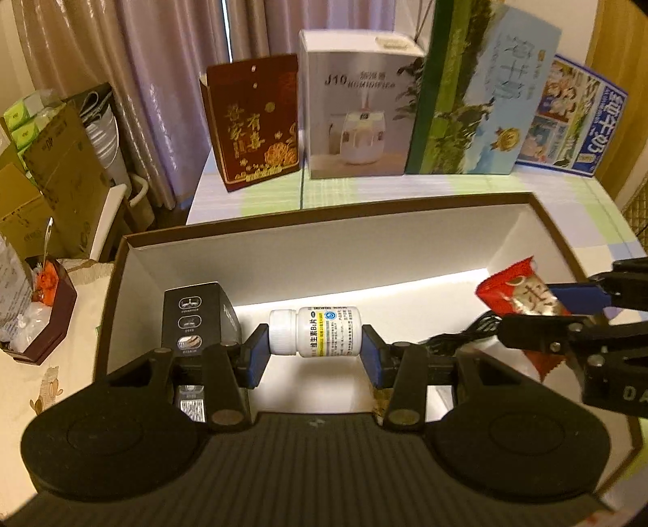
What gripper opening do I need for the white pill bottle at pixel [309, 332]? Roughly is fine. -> I'd say 25 millimeters.
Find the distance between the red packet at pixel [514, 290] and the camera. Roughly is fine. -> The depth is 136 millimeters.
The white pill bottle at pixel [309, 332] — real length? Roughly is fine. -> Around 44 millimeters, longest side.
